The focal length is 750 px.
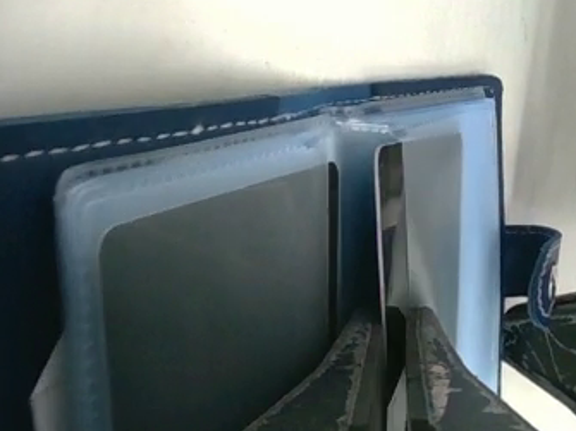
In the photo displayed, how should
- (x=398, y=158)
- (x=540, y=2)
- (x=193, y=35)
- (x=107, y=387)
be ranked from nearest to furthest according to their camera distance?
(x=107, y=387)
(x=193, y=35)
(x=398, y=158)
(x=540, y=2)

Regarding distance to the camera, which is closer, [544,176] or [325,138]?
[325,138]

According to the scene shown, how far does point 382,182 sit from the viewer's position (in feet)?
0.487

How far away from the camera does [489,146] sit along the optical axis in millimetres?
190

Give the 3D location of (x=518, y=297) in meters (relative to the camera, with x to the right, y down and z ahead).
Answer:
(0.065, 0.023, 0.203)

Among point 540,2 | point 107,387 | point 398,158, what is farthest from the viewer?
point 540,2

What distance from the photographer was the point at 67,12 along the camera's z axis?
0.101 meters

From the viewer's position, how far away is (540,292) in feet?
0.634

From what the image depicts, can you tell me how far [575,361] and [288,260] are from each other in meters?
0.103

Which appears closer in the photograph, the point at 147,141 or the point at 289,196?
the point at 147,141

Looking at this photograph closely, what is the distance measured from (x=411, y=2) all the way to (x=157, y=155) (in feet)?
0.274

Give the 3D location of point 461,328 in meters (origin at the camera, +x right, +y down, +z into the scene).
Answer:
(0.043, 0.028, 0.181)

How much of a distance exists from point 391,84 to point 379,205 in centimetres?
2.9

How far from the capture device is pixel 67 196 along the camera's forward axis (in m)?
0.089

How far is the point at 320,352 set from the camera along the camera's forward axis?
13.5 cm

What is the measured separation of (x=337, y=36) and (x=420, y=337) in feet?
0.197

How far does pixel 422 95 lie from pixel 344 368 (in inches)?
3.16

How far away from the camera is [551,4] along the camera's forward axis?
222mm

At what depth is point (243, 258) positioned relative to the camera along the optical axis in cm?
11.6

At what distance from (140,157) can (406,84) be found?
0.081 m

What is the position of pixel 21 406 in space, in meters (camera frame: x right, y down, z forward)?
(-0.029, 0.021, 0.088)

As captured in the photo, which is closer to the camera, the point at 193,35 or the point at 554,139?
the point at 193,35

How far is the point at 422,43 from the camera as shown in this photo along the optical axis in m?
0.167
